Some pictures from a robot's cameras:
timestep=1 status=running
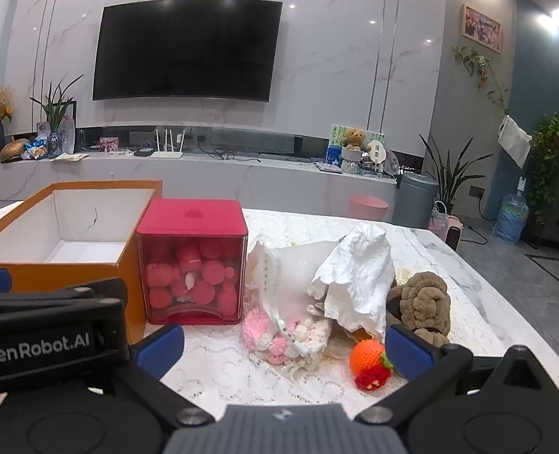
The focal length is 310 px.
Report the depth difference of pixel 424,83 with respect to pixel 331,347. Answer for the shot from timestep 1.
158.3cm.
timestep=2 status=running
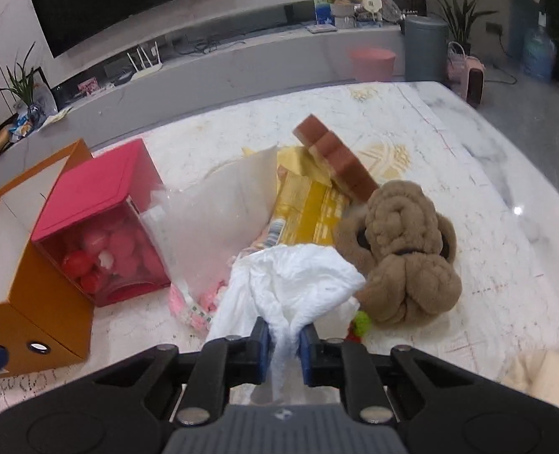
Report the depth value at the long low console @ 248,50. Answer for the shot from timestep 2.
148.3cm.
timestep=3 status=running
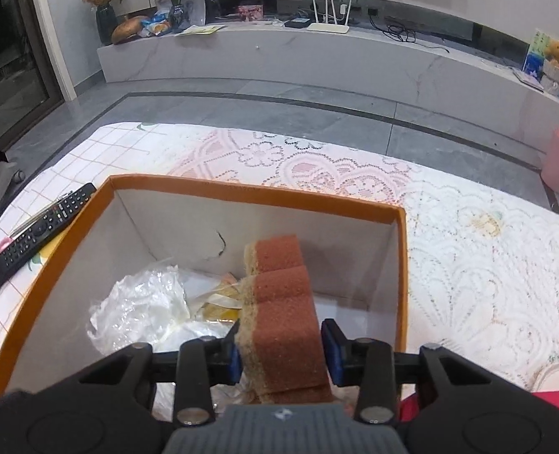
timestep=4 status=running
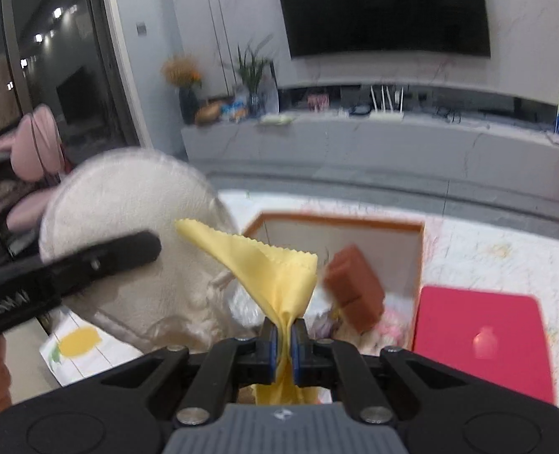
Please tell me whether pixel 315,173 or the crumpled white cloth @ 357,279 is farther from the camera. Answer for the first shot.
Pixel 315,173.
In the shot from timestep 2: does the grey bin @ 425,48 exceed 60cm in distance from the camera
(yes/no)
Yes.
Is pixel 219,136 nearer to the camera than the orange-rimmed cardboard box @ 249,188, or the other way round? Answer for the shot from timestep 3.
The orange-rimmed cardboard box @ 249,188.
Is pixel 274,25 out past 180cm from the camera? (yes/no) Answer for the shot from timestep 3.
No.
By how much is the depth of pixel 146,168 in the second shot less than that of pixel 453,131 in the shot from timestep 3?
89.9cm.
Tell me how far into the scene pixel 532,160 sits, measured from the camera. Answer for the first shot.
210.9cm.
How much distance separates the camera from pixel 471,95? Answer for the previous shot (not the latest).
116.5cm.
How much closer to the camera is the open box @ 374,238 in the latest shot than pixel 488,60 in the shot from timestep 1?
148.9cm.
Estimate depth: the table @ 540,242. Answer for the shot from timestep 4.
41.0cm.
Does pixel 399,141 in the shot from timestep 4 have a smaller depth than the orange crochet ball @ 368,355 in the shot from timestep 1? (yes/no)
No.
